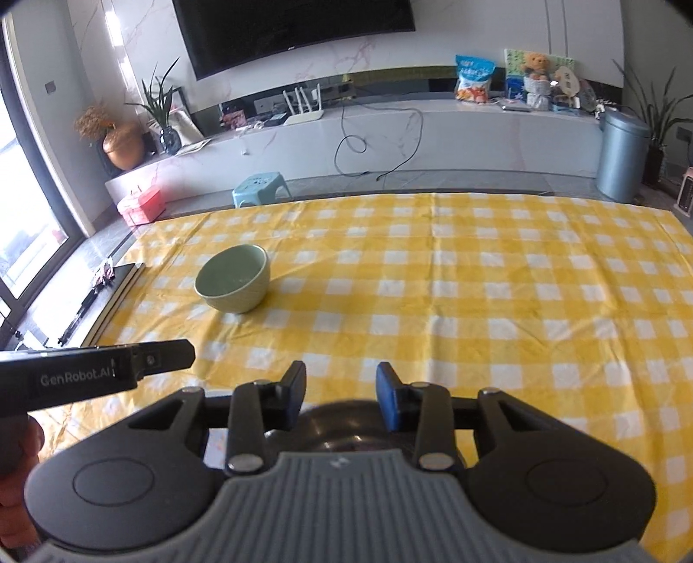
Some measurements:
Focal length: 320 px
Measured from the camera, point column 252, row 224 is 1.8 ft away.
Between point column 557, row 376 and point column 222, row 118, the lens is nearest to point column 557, row 376.
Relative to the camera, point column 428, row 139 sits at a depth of 4.4 ft.
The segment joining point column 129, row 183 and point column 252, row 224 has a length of 6.3 ft.
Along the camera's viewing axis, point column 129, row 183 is 5.9 ft out.
